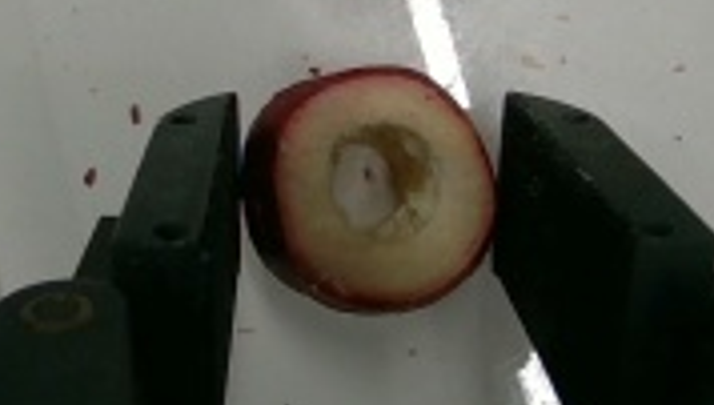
Which object lies further away from the lens, point (699,142) or the cored red fruit near (371,186)?
Point (699,142) is farther.
Estimate the camera's range to point (463,18). Report lengths in mm.
It's 119 millimeters away.
what depth is point (627,318) at
Report lengths in mm.
Close to 73 millimeters.
Determine whether point (659,302) is located at a distance greater than 48 millimeters from the camera. (yes/no)
yes
Please verify whether the lens is less than 75 millimeters from point (599,106). (yes/no)
no
What distance is point (226,278) from the camera at in mm?
Roughly 81 millimeters.
Where along the depth axis is point (639,146), counting from the camera in mm?
Its depth is about 120 millimeters.
